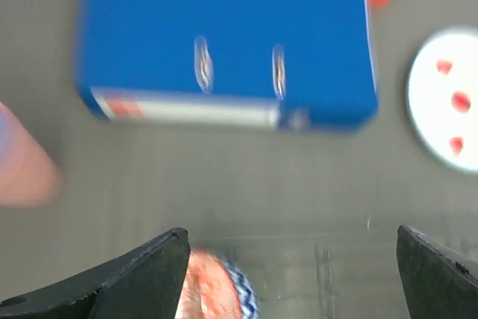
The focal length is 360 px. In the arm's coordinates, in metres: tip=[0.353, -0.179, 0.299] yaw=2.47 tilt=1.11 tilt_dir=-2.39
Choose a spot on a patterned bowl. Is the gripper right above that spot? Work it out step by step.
Patterned bowl: pixel (209, 317)
Going straight down, the gripper lands at: (226, 257)
Gap right in the picture ≈ -0.022 m
Gap up in the picture ≈ -0.053 m
Picture right, in the arm's axes = (cos(yaw), sin(yaw)) = (cos(2.47), sin(2.47)) = (-0.783, 0.622)
Picture up, in the arm's axes = (-sin(yaw), cos(yaw)) = (-0.622, -0.783)
Move = gap right × picture right + gap up × picture up = -0.022 × (-0.783, 0.622) + (-0.053) × (-0.622, -0.783) = (0.050, 0.028) m
Goal = tip + move = (0.353, -0.179) + (0.050, 0.028) = (0.403, -0.151) m
Distance to move = √(0.050² + 0.028²) = 0.057 m
Lined up (within 0.02 m)? 0.057 ≥ 0.02, so no
